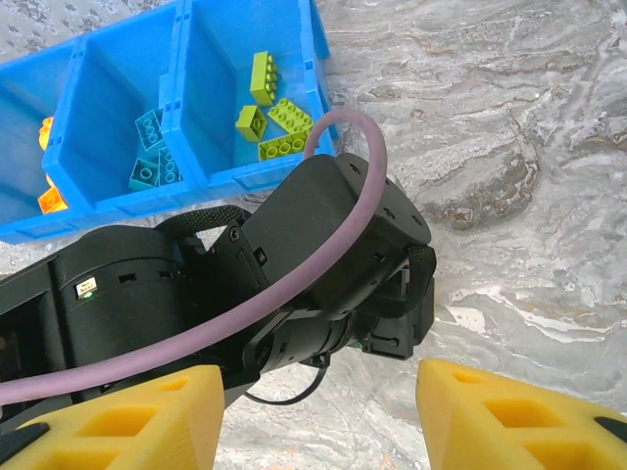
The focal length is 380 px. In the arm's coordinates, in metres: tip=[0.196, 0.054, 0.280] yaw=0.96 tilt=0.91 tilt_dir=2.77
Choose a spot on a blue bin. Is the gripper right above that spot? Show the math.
Blue bin: pixel (177, 59)
Going straight down, the gripper lands at: (409, 399)
Gap right in the image ≈ -0.199 m
Gap up in the image ≈ 0.344 m
Image right, in the arm's axes = (cos(yaw), sin(yaw)) = (cos(0.96), sin(0.96)) = (0.574, 0.819)
Image up, in the arm's axes = (-sin(yaw), cos(yaw)) = (-0.819, 0.574)
Move = gap right · image right + gap up · image up = -0.199 · (0.574, 0.819) + 0.344 · (-0.819, 0.574) = (-0.396, 0.034) m
Goal = tip + move = (0.196, 0.054) + (-0.396, 0.034) = (-0.200, 0.088) m
Length of the move = √((-0.396)² + 0.034²) = 0.397 m
Lined up (within 0.02 m)? 0.397 ≥ 0.02, so no
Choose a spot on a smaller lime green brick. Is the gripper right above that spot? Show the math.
Smaller lime green brick: pixel (251, 122)
Going straight down, the gripper lands at: (409, 399)
Gap right in the image ≈ -0.148 m
Gap up in the image ≈ 0.307 m
Image right, in the arm's axes = (cos(yaw), sin(yaw)) = (cos(0.96), sin(0.96)) = (0.574, 0.819)
Image up, in the arm's axes = (-sin(yaw), cos(yaw)) = (-0.819, 0.574)
Move = gap right · image right + gap up · image up = -0.148 · (0.574, 0.819) + 0.307 · (-0.819, 0.574) = (-0.336, 0.055) m
Goal = tip + move = (0.196, 0.054) + (-0.336, 0.055) = (-0.140, 0.109) m
Length of the move = √((-0.336)² + 0.055²) = 0.340 m
Lined up (within 0.02 m)? 0.340 ≥ 0.02, so no
